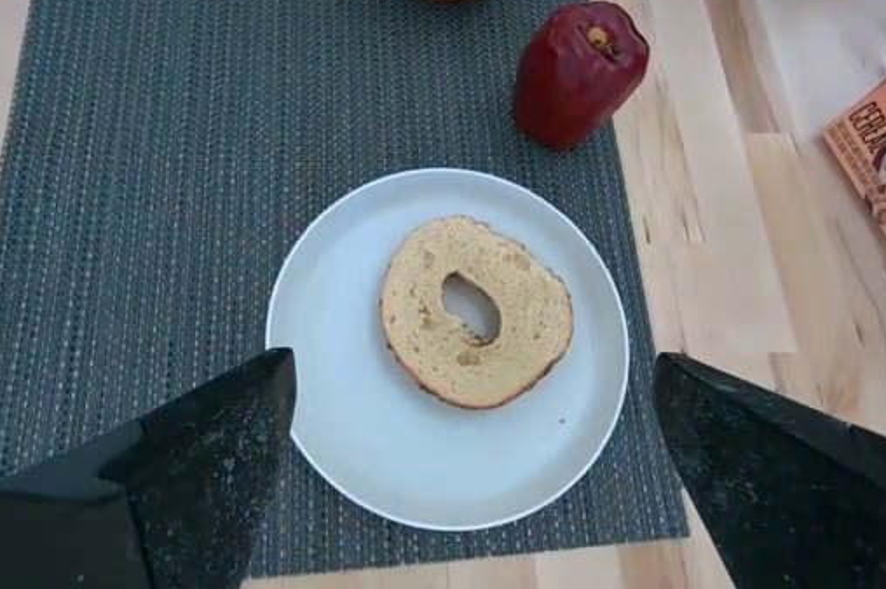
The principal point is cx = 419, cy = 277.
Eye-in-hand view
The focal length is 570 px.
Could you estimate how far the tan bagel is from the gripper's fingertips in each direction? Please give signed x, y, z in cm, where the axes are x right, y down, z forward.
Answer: 1.7, 2.9, 17.8
